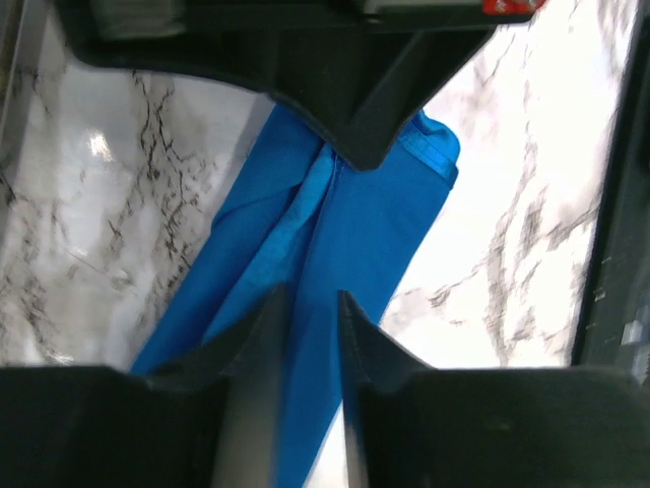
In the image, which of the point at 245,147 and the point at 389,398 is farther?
the point at 245,147

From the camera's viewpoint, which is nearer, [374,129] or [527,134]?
[374,129]

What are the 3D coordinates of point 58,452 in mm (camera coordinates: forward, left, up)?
(32, 22, -17)

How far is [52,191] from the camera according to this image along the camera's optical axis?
132 millimetres

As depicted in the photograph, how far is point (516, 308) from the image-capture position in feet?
0.79

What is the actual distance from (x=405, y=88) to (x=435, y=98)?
74 millimetres

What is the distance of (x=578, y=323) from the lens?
27.2cm

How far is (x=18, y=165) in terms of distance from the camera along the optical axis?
0.13 m

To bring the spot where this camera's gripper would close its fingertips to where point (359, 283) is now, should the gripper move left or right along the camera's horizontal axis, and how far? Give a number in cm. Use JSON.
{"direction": "right", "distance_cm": 2.0}

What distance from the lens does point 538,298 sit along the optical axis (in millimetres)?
249

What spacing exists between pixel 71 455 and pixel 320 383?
0.14 meters

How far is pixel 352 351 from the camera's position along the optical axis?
0.289ft

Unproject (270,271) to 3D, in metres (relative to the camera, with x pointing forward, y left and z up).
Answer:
(0.152, 0.022, -0.009)

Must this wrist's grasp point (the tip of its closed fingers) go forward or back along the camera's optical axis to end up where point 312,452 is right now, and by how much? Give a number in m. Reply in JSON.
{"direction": "forward", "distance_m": 0.023}

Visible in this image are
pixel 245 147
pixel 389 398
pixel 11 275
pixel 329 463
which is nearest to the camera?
pixel 389 398

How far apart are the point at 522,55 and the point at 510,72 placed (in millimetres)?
14

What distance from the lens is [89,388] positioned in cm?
3.6

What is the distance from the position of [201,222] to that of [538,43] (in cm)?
21.5

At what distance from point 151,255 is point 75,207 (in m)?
0.03

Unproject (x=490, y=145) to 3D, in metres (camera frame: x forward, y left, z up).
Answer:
(0.218, -0.089, 0.057)

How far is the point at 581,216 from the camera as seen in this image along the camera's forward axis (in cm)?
26.0

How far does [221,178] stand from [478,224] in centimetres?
14.1

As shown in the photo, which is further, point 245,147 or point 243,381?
point 245,147

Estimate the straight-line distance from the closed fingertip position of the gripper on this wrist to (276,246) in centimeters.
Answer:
2.4

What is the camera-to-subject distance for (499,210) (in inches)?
8.88

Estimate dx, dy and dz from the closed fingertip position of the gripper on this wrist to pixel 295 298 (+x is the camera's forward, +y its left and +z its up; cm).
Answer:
(1.2, 0.7, -0.1)

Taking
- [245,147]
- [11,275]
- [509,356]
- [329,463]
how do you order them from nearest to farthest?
[11,275], [245,147], [329,463], [509,356]
